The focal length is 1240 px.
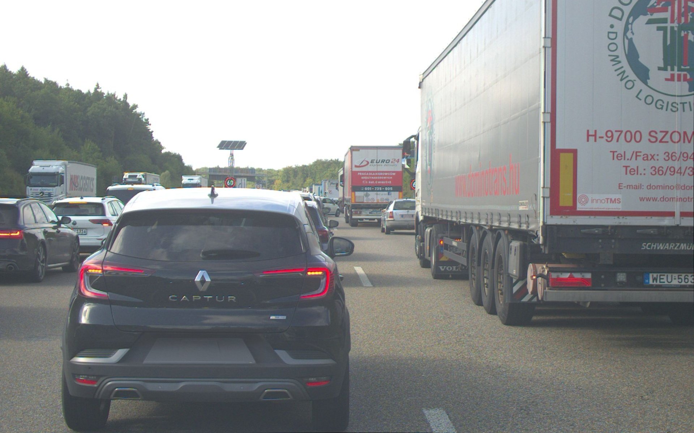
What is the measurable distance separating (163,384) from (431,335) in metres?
6.70

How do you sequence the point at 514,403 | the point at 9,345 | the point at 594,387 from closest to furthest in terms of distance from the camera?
the point at 514,403 → the point at 594,387 → the point at 9,345

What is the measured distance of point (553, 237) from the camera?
1136 cm

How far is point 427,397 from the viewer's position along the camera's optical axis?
30.7 feet

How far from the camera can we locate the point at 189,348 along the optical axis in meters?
7.13

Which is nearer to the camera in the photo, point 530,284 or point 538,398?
point 538,398

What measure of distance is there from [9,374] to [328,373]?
13.8 ft

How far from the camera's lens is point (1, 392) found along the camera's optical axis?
375 inches

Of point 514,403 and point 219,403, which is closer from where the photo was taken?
point 219,403

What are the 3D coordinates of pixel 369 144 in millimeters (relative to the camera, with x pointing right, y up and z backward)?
(1211, 3270, -59819)

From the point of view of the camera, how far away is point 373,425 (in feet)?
26.2

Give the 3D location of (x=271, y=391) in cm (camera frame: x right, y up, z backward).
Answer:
(-42, -102, -709)

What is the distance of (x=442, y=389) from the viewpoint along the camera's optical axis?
9.81 metres

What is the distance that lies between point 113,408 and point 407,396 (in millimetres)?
2847

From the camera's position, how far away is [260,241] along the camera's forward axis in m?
7.32

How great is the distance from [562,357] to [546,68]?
2.71m

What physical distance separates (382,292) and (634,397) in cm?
988

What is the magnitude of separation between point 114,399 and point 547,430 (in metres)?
2.90

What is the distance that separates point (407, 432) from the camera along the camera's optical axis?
802cm

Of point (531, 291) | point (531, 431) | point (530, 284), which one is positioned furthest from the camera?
point (531, 291)

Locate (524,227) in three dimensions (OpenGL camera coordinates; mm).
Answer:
(1903, -157, -13096)

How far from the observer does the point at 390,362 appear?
1121 cm

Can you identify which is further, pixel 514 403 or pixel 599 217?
pixel 599 217
